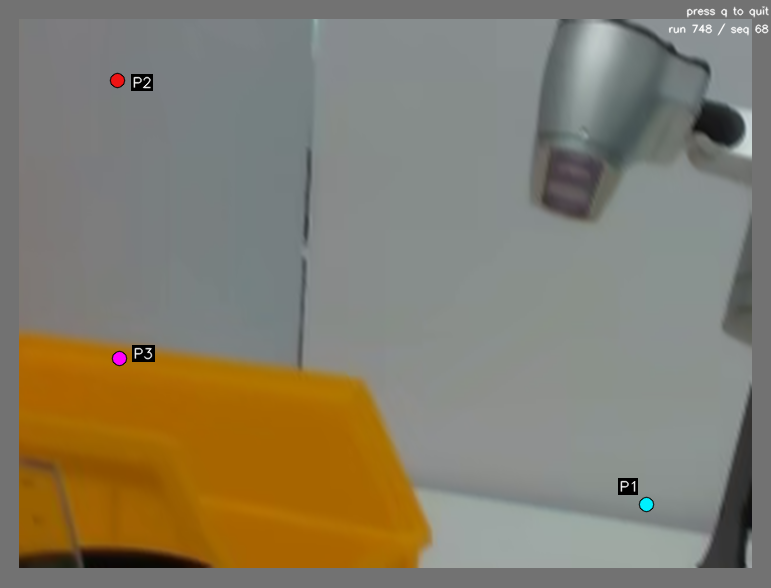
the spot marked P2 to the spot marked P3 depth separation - 0.10 meters
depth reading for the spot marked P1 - 0.85 meters
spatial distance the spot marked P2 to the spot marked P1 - 0.40 meters
